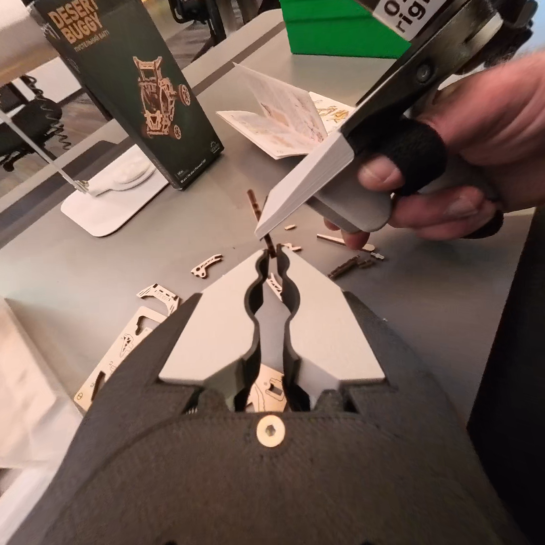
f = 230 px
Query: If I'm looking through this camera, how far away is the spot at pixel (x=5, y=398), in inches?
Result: 8.0 inches from the camera.
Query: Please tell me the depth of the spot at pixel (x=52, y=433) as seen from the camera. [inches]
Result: It's roughly 7.1 inches from the lens.
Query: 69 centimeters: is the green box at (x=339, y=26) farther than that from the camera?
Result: Nope.
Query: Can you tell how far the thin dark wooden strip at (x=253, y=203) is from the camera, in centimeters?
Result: That's 15.4 centimeters.
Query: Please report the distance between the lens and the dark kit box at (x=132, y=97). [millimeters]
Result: Around 247 millimeters.
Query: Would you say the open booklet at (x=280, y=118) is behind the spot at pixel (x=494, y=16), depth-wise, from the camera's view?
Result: Yep.
